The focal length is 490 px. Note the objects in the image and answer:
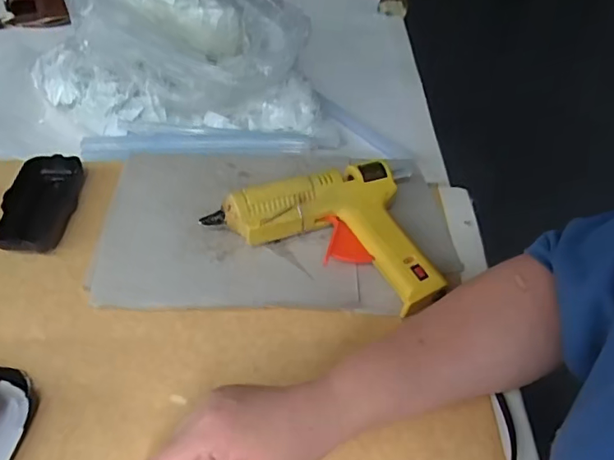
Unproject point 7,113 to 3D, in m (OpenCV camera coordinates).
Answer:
(-0.403, -0.157, 0.690)

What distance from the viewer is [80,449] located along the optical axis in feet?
1.115

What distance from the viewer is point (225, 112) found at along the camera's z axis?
2.104 ft

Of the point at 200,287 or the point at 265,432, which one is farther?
the point at 200,287

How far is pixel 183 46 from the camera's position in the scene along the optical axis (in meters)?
0.675

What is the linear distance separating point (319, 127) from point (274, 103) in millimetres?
70

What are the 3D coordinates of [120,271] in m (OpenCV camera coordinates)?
(-0.159, 0.036, 0.432)

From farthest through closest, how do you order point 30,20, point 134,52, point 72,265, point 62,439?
point 30,20
point 134,52
point 72,265
point 62,439

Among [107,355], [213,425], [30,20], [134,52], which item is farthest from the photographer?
[30,20]

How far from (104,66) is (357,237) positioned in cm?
39.0

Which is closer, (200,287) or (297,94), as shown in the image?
(200,287)

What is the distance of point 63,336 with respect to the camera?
39.4 centimetres

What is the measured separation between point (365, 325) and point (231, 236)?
0.147 metres

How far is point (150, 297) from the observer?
416mm

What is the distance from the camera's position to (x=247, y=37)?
2.277 ft

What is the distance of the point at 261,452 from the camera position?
0.946 feet

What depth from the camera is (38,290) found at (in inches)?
16.55

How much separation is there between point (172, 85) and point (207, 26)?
116mm

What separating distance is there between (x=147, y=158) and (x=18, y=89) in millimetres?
340

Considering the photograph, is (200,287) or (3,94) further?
(3,94)

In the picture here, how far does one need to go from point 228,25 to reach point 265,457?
22.45 inches

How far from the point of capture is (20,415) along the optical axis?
1.100 ft

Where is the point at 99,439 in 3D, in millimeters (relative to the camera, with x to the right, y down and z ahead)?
(-141, 143, 344)
